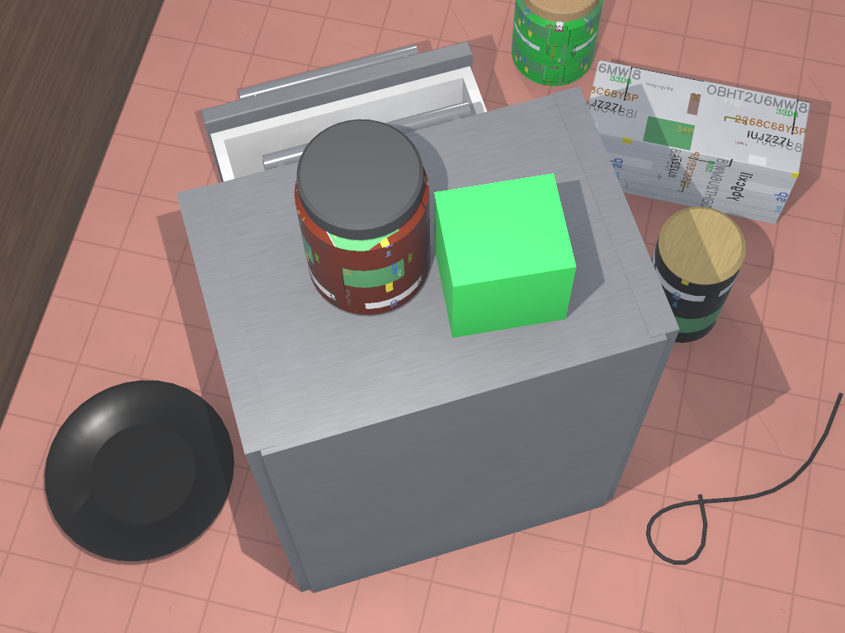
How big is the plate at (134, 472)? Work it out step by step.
Actual size ~ 14.8 cm
Edges: (52, 513), (225, 427)
Size in pixels = sqrt((225 - 52)**2 + (513 - 427)**2) = 193 px
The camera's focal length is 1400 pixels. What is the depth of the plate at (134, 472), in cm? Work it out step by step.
Distance from the camera = focal length * actual size / size in pixels = 1400 * 14.8 / 193 = 107.4 cm
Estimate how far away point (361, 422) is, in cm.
77.1
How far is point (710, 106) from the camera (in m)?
1.142
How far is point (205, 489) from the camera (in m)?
1.096
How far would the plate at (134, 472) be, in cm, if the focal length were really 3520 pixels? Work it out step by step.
Distance from the camera = focal length * actual size / size in pixels = 3520 * 14.8 / 193 = 269.9 cm
